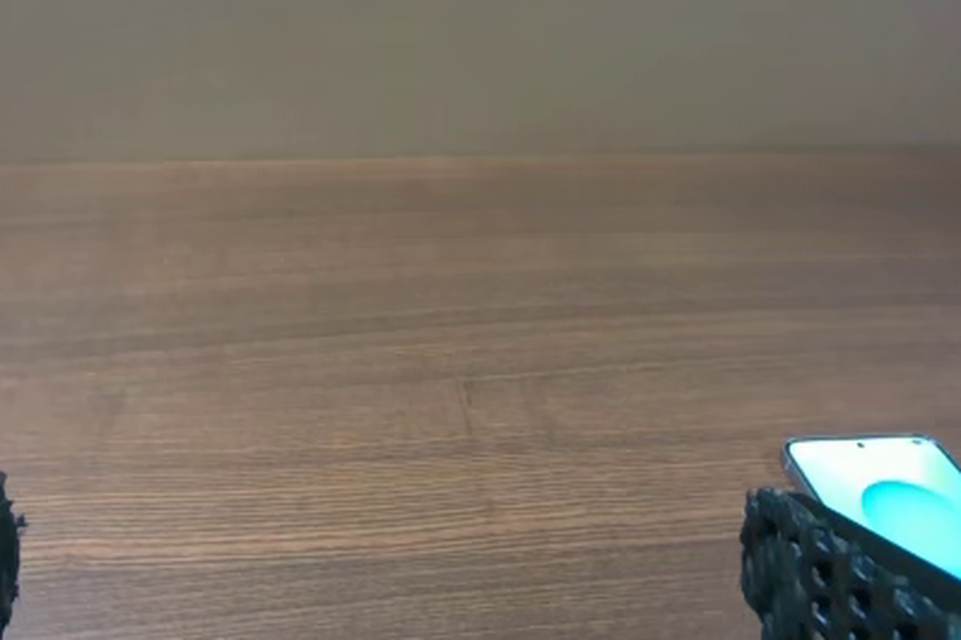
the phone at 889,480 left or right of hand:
right
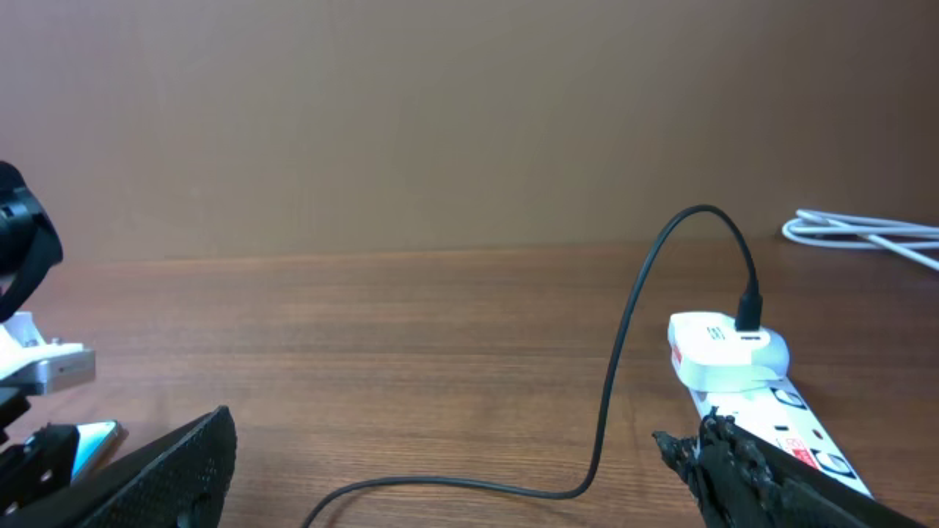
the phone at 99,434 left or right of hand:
left
